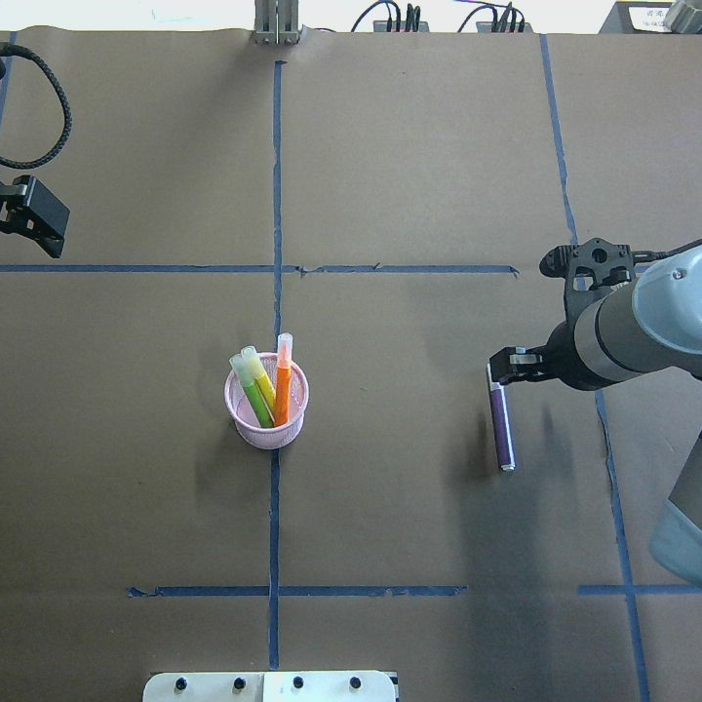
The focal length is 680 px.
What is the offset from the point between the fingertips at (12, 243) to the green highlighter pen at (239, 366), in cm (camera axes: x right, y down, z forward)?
20.4, 11.7, 9.8
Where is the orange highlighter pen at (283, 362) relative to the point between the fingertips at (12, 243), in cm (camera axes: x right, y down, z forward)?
25.2, 11.3, 10.4
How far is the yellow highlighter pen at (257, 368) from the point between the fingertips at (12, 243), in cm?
27.8
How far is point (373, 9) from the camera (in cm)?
117.3
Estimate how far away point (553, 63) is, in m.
1.023
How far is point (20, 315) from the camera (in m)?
0.870
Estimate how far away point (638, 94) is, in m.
1.001
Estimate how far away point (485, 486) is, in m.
0.798
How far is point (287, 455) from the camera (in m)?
0.810
